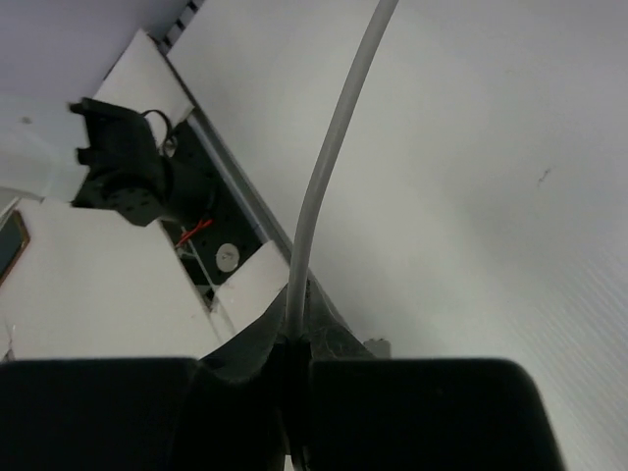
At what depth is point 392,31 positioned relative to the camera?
34.3cm

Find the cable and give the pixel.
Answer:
(329, 167)

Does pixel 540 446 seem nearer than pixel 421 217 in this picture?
Yes

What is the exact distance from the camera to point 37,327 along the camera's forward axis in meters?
0.594

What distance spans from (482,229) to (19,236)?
714mm

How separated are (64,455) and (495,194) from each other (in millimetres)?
301

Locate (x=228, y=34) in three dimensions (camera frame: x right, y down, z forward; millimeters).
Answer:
(-103, -240, 453)

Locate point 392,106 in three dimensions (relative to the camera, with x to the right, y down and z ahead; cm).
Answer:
(6.6, -11.4, 33.5)

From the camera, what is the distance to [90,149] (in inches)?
11.25

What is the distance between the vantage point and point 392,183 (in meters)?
0.326

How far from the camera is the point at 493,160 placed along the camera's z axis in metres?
0.288

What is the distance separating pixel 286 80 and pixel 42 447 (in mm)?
411

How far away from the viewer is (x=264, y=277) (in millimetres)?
377

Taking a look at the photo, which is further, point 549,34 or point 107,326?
point 107,326

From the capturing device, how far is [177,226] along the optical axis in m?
0.457

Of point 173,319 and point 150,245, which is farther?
point 150,245

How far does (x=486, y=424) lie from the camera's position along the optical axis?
30 mm

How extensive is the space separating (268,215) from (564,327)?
10.53 inches
